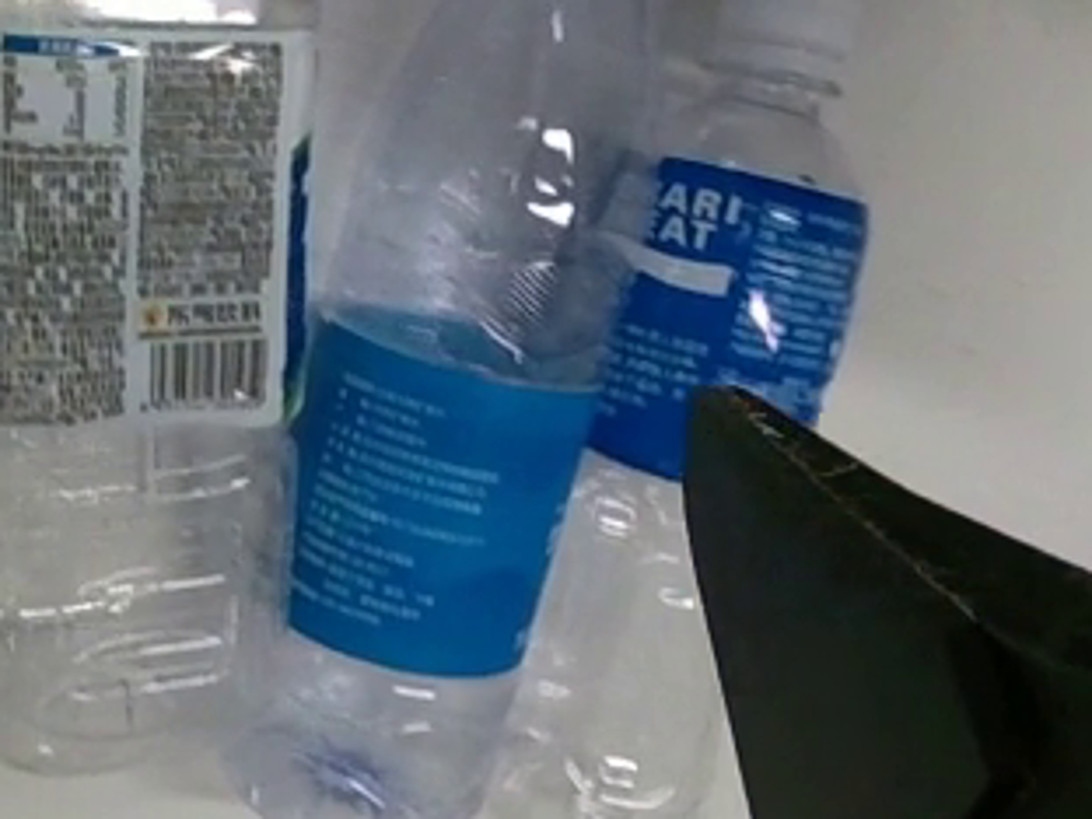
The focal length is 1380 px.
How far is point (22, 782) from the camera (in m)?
0.319
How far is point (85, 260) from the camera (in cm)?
23.0
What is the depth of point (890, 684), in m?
0.094
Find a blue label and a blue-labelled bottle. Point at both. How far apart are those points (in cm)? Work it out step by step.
Blue label: at (435, 470), depth ≈ 27.4 cm
Blue-labelled bottle: at (757, 236), depth ≈ 29.8 cm
Difference in the image plane ≈ 8.6 cm
Depth difference = 29.8 - 27.4 = 2.4 cm
Straight-line distance = √(difference in the image plane² + depth difference²) = √(8.6² + 2.4²) = 8.9 cm
